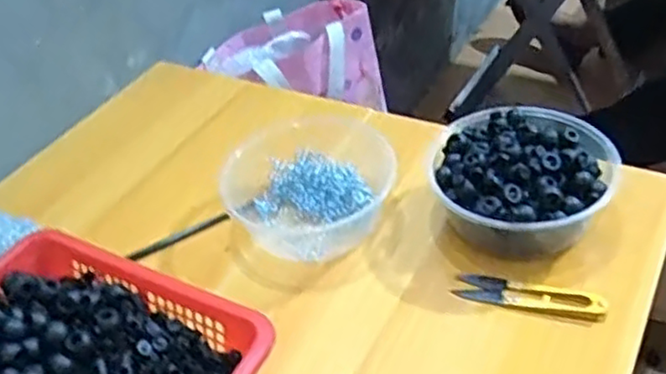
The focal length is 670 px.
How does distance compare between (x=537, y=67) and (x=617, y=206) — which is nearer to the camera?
(x=617, y=206)

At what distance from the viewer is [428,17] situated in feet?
5.214

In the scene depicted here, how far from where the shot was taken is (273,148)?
61.2cm

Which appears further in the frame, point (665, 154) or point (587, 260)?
point (665, 154)

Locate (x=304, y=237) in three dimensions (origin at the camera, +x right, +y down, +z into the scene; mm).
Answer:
(-24, 42, 559)

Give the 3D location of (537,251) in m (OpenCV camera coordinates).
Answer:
(0.157, 0.049, 0.517)

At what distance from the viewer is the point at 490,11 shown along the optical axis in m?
1.758

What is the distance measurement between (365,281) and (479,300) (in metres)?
0.086

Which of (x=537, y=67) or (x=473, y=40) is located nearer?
(x=537, y=67)

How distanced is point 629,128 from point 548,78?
514 millimetres

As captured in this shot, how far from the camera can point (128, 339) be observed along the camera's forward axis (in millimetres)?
434

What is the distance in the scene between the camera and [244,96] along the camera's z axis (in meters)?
0.741

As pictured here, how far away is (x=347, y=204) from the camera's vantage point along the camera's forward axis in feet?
1.878

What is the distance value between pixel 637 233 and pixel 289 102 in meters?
0.367

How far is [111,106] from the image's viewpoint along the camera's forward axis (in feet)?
2.523

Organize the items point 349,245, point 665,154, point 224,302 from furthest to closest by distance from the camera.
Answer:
point 665,154, point 349,245, point 224,302

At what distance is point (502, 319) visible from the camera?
19.09 inches

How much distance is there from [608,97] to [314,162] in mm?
1312

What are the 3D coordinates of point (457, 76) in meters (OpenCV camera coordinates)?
(0.298, -0.264, 1.609)

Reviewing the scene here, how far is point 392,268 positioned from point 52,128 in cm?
43.0

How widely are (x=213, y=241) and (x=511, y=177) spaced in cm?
25.3

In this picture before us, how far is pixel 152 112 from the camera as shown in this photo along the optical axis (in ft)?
2.526

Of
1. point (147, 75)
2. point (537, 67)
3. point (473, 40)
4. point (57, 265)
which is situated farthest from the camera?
point (473, 40)
